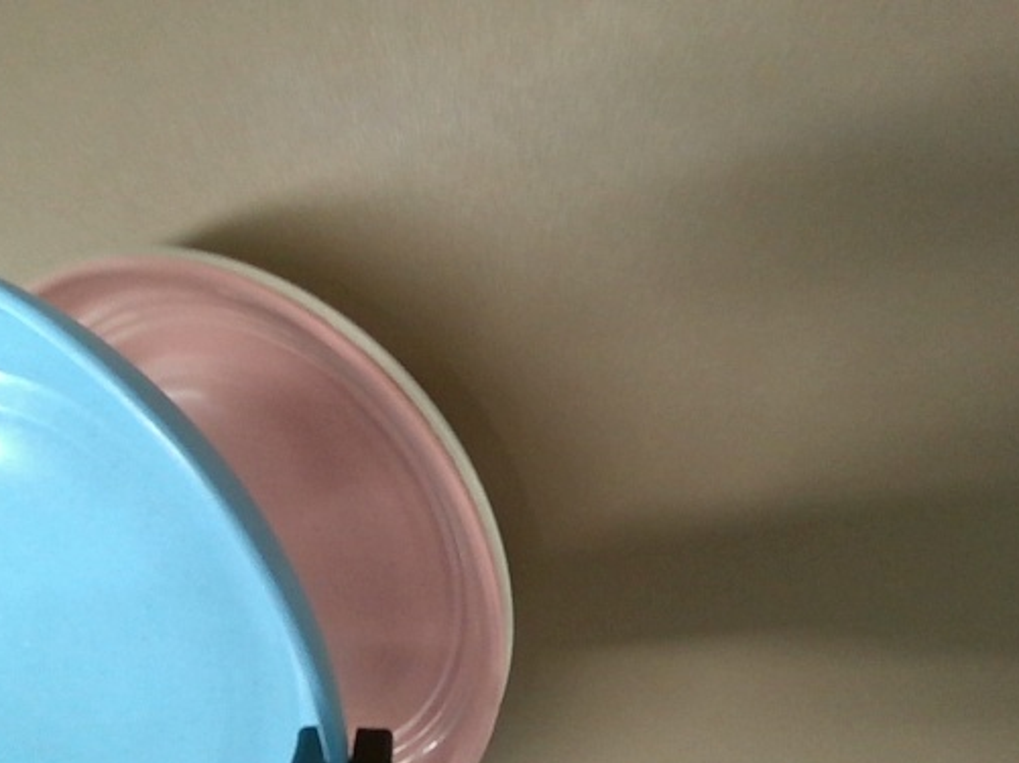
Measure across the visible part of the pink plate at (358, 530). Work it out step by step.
Physical size: about 15.5 cm
Edge pixels: (166, 253), (497, 717)
Apparent size = sqrt((497 - 166)^2 + (717 - 253)^2) = 570 px
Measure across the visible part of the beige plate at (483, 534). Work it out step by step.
Physical size: about 15.5 cm
Edge pixels: (166, 253), (497, 717)
Apparent size = sqrt((497 - 166)^2 + (717 - 253)^2) = 570 px
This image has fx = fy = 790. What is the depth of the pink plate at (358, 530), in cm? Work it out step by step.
Depth = focal length * physical size / apparent size = 790 * 15.5 / 570 = 21.5 cm
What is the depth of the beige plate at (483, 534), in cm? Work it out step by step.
Depth = focal length * physical size / apparent size = 790 * 15.5 / 570 = 21.5 cm
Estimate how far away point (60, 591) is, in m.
0.171
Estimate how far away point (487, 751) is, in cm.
26.0
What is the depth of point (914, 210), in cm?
16.1
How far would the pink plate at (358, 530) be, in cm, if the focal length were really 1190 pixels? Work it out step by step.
Depth = focal length * physical size / apparent size = 1190 * 15.5 / 570 = 32.4 cm
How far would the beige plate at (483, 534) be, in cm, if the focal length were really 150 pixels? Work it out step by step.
Depth = focal length * physical size / apparent size = 150 * 15.5 / 570 = 4.1 cm
